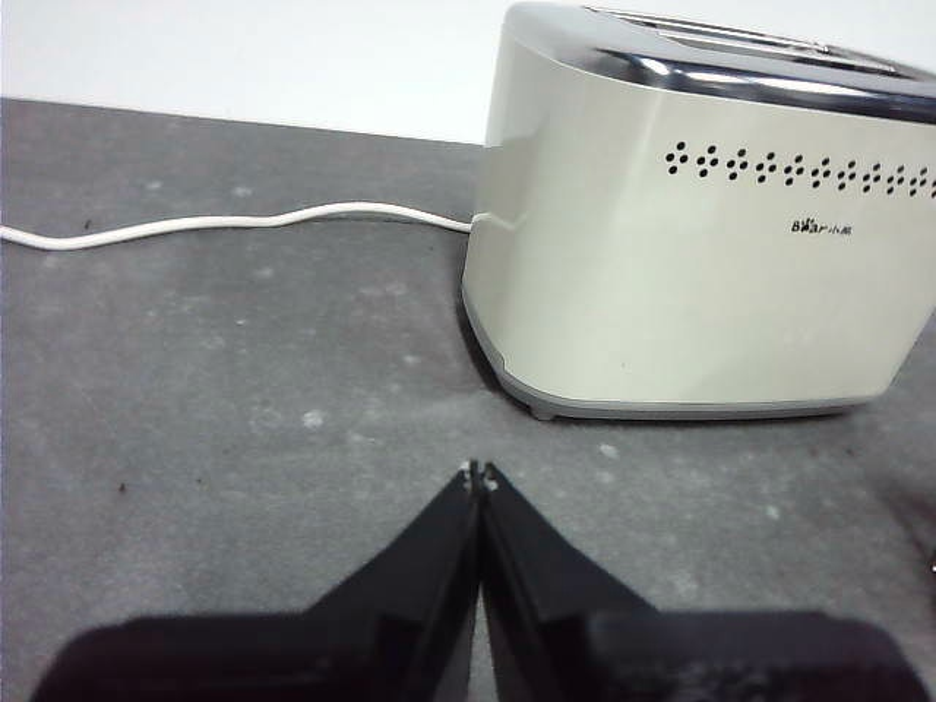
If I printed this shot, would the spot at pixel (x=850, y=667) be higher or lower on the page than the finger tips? lower
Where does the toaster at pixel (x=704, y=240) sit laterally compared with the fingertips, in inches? right by 3.8 inches
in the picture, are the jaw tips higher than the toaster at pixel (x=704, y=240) no
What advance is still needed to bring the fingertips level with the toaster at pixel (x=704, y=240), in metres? approx. 0.168 metres
